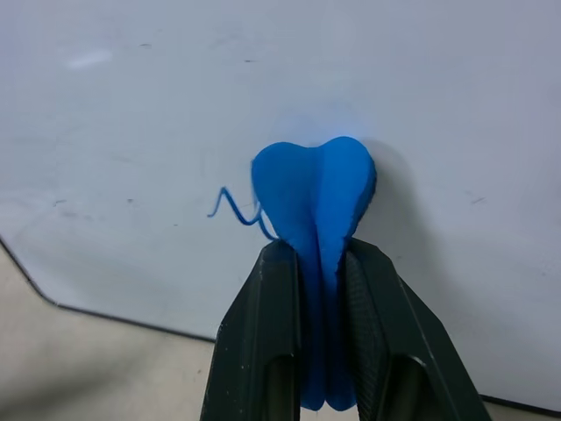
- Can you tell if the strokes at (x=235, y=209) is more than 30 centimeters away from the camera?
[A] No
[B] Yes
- [A]
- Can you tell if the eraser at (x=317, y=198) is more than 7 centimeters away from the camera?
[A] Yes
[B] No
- [A]
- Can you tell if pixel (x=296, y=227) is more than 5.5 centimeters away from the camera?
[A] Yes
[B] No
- [A]
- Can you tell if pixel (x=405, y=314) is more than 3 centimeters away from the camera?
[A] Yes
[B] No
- [A]
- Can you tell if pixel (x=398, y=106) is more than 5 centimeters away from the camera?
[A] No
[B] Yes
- [B]
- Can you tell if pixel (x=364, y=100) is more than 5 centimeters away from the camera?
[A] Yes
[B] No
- [A]
